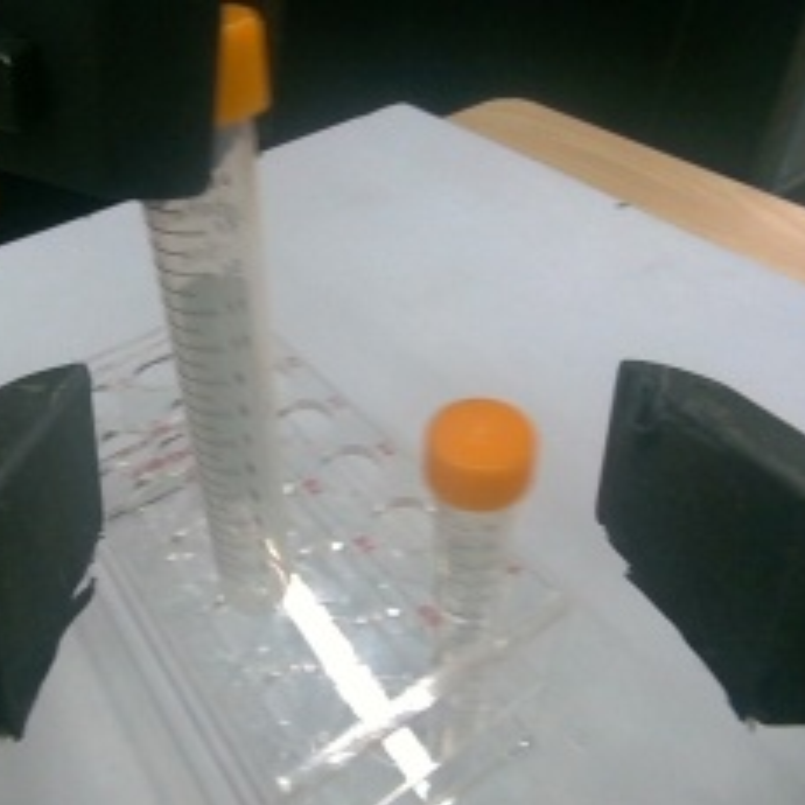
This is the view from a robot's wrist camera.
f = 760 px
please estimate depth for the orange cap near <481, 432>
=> Maybe 14.2 centimeters.
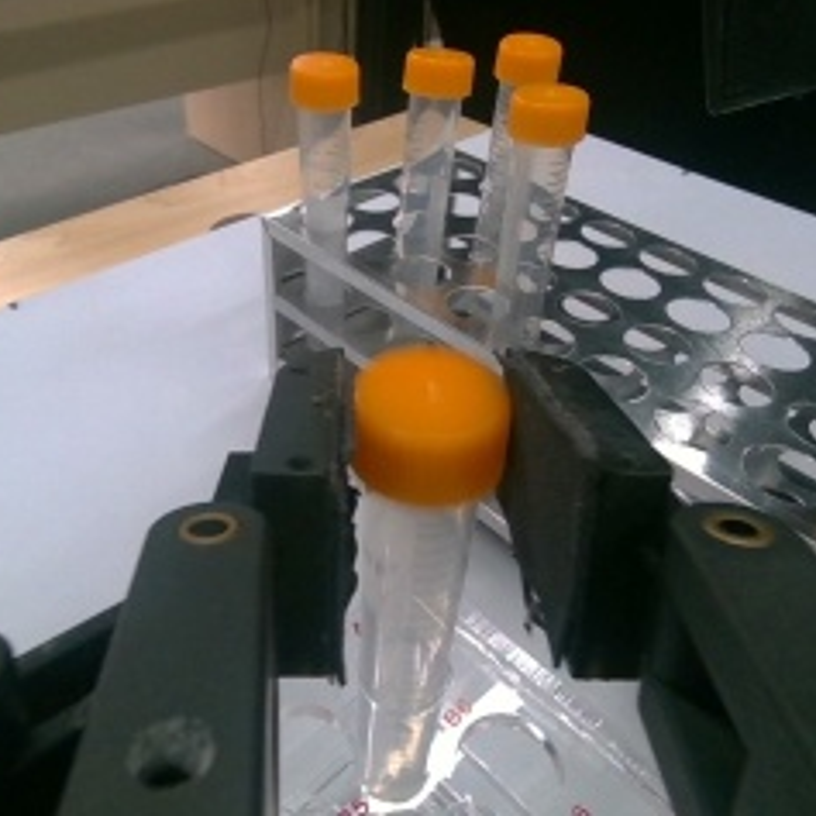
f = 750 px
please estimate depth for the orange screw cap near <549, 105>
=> Maybe 19.4 centimeters.
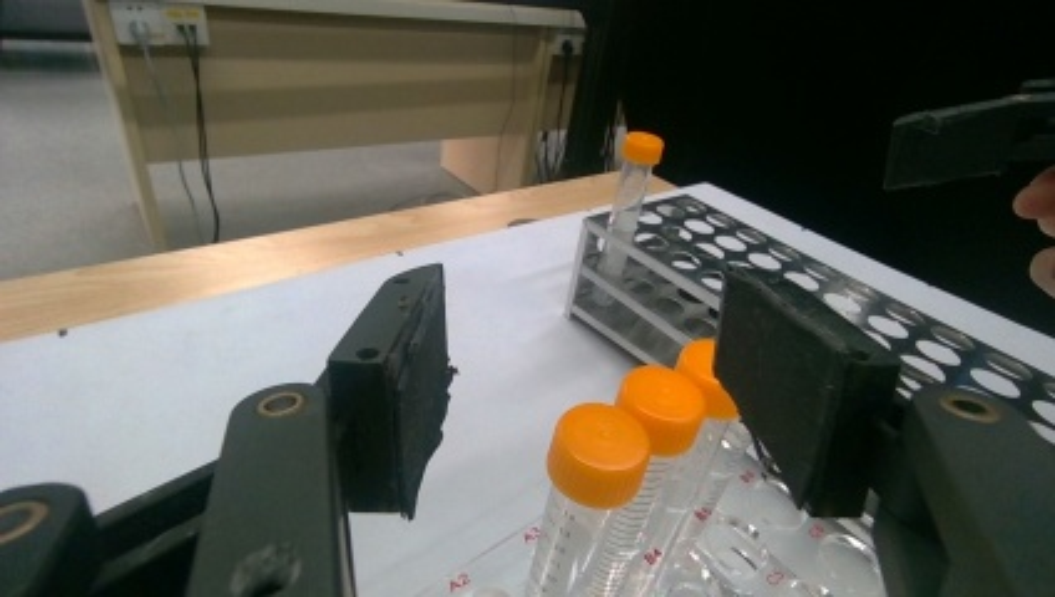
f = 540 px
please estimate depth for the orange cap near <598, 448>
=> Maybe 11.1 centimeters.
